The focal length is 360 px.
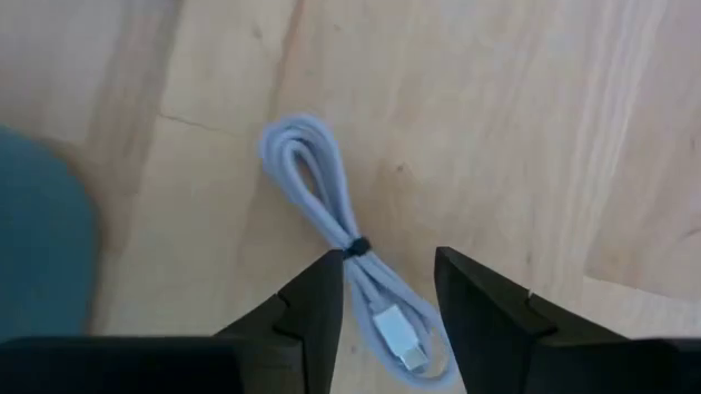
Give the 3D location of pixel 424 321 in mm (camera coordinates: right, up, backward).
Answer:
(29, -49, -141)

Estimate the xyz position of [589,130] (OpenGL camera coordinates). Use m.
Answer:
(0.098, 0.027, -0.147)

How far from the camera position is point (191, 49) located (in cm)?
15.2

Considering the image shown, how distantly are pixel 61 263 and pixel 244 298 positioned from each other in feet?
0.234

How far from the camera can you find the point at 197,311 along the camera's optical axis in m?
0.155

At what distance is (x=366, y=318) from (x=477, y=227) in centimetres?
5.9

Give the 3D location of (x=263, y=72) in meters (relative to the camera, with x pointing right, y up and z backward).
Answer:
(-0.037, 0.052, -0.151)

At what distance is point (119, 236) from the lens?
0.155 metres

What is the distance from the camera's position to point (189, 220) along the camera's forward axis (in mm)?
154

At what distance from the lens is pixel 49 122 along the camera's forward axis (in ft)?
0.511

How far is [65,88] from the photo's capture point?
155 millimetres

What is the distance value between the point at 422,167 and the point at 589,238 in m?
0.075

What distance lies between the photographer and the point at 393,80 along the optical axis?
0.490 ft

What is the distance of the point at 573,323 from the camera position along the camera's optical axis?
0.200 feet

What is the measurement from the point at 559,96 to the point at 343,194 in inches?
3.84

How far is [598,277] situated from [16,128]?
25.6 cm

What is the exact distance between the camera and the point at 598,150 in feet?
0.481

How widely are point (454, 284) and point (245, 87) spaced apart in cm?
11.6
